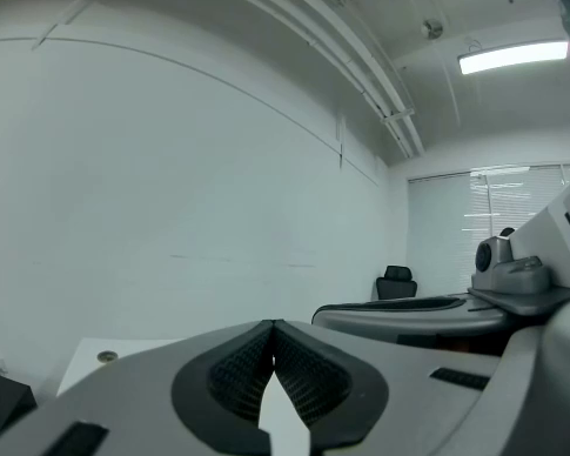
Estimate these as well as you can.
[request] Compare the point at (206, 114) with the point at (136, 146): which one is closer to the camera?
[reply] the point at (136, 146)
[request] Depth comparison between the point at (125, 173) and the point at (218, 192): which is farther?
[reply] the point at (218, 192)
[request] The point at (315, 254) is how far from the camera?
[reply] around 1.349 metres
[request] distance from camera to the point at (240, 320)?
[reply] around 0.929 metres
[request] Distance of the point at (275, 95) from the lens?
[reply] around 1.164 metres
